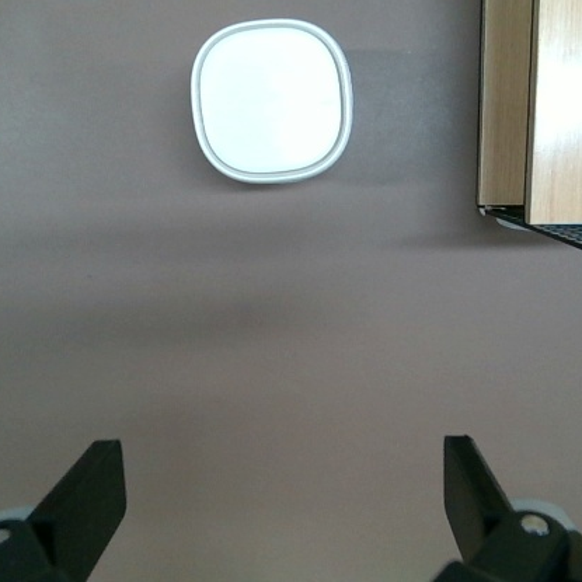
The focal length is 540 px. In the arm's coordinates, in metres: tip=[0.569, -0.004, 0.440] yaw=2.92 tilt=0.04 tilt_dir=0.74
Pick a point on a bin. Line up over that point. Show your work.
Bin: at (274, 100)
Spot straight below the gripper: (326, 228)
Offset right in the image ≈ -0.036 m
Offset up in the image ≈ 0.124 m
Image right, in the arm's axes = (cos(yaw), sin(yaw)) = (cos(2.92), sin(2.92)) = (-0.976, 0.220)
Image up, in the arm's axes = (-sin(yaw), cos(yaw)) = (-0.220, -0.976)
Move = offset right * image right + offset up * image up = -0.036 * (-0.976, 0.220) + 0.124 * (-0.220, -0.976) = (0.008, -0.129) m
Goal = tip + move = (0.569, -0.004) + (0.008, -0.129) = (0.577, -0.133) m
Length of the move = sqrt(0.008^2 + (-0.129)^2) = 0.129 m
Lined up already (within 0.02 m)? 0.129 >= 0.02, so no
